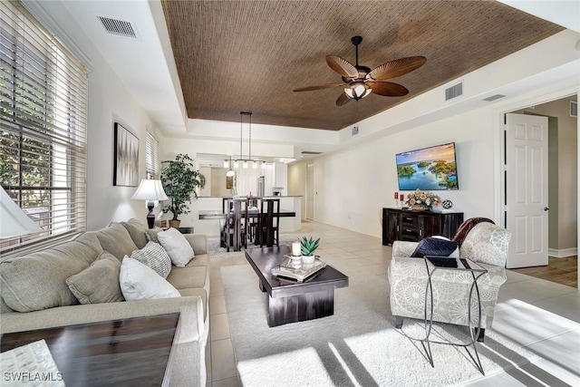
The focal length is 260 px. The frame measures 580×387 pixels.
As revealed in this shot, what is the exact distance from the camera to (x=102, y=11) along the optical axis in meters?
1.85

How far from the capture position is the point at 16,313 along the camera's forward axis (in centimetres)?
109

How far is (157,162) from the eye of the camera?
560 centimetres

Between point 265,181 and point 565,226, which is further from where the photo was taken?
point 265,181

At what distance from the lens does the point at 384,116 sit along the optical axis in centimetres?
542

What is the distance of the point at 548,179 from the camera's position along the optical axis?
4574mm

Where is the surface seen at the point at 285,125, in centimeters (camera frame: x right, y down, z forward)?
(-11, -175, 658)

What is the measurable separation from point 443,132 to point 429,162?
0.60 meters

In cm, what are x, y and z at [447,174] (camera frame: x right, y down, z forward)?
(284, -34, 460)

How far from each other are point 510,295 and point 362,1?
3.44 meters

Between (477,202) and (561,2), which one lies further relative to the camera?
(477,202)

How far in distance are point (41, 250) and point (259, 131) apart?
540 cm

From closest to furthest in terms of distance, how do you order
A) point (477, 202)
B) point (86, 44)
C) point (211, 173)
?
point (86, 44) → point (477, 202) → point (211, 173)

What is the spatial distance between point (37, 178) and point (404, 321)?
2987 mm

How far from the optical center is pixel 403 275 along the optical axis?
2.06 meters

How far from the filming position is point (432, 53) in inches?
124

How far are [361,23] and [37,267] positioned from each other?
3.11 metres

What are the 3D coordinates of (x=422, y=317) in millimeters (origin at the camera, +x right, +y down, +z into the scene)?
(1090, 1019, 2094)

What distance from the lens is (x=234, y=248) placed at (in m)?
4.96

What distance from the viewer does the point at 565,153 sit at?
4.66 metres

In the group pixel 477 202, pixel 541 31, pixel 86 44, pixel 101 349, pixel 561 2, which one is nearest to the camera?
pixel 101 349

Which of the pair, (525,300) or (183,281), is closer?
(183,281)

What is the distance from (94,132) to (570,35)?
15.9 ft
